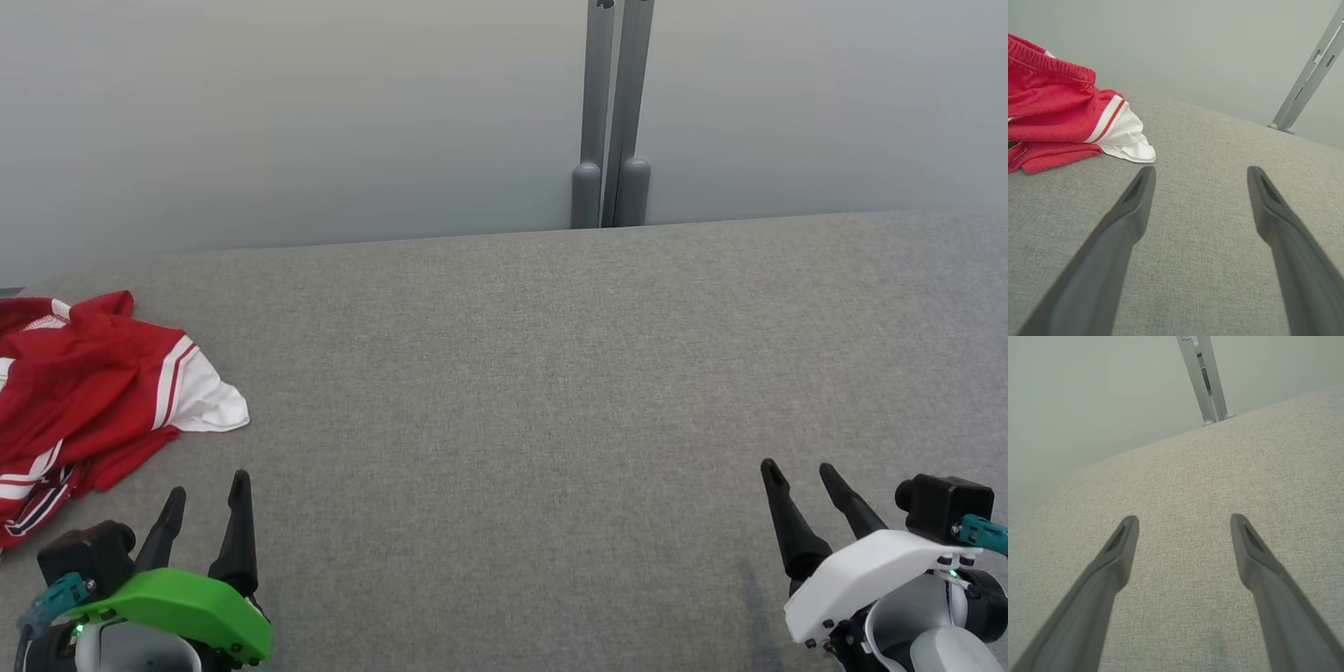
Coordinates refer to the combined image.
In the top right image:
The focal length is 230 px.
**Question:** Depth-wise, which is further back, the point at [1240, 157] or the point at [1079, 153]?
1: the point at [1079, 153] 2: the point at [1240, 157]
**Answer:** 2

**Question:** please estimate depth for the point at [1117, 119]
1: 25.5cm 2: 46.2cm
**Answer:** 1

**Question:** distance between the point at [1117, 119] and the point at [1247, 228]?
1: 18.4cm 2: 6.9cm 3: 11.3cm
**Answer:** 1

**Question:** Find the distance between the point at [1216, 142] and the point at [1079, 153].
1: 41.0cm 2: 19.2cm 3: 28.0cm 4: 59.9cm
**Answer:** 2

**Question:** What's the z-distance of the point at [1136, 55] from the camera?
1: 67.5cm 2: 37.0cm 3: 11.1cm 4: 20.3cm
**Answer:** 1

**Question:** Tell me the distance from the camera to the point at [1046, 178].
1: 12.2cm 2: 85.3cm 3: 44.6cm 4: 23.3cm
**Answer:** 4

